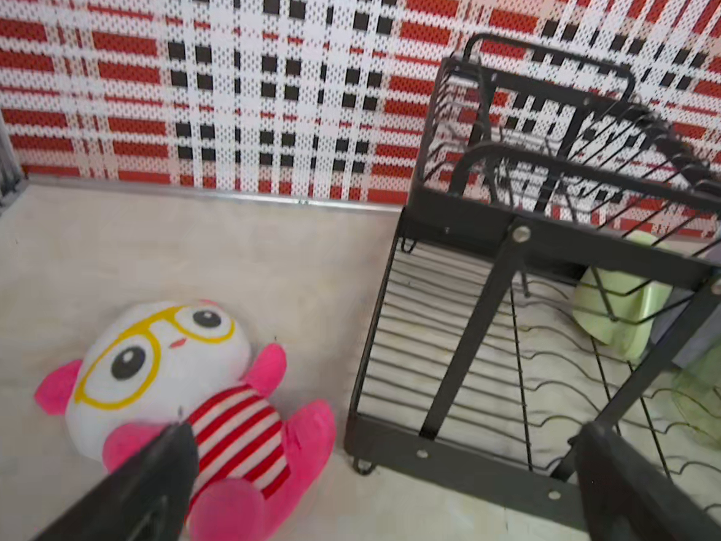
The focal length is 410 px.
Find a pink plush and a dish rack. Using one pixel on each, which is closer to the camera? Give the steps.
Pink plush: at (161, 372), depth ≈ 27.5 cm
Dish rack: at (505, 377), depth ≈ 41.7 cm
Compare the depths: 27.5 < 41.7
Closer to the camera: pink plush
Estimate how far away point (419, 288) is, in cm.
49.2
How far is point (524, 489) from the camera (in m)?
0.29
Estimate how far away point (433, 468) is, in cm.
30.5
